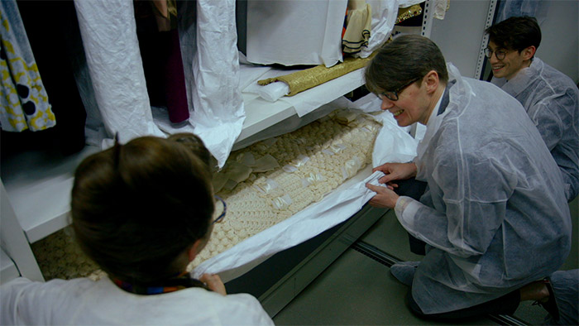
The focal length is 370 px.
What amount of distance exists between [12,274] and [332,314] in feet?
3.22

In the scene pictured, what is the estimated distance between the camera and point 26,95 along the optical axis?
62cm

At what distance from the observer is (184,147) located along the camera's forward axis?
0.50m

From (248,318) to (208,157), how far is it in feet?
0.88

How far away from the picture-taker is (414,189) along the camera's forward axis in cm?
132

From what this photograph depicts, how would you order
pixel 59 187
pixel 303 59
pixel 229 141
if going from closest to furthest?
pixel 59 187 → pixel 229 141 → pixel 303 59

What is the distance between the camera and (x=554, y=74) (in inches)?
58.7

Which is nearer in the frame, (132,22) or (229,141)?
(132,22)

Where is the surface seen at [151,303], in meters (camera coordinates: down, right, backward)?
(0.20, -0.20, -0.53)

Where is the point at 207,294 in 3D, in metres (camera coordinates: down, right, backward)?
(0.20, -0.12, -0.56)

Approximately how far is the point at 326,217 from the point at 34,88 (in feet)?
2.53

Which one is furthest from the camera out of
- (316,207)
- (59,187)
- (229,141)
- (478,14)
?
(478,14)

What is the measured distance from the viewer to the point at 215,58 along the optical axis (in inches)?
33.4

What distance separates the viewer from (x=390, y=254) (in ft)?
5.21

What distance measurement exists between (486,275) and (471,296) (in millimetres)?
163

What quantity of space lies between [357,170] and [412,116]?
0.37 m

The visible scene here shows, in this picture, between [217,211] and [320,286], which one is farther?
[320,286]

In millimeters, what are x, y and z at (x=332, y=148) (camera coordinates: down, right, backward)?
(-56, 167, -1434)

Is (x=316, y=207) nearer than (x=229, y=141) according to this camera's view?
No

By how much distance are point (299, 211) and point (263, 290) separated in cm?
28

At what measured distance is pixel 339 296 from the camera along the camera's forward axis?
4.54ft

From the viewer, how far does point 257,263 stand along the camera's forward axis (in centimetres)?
100

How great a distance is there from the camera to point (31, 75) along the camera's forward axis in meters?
0.62
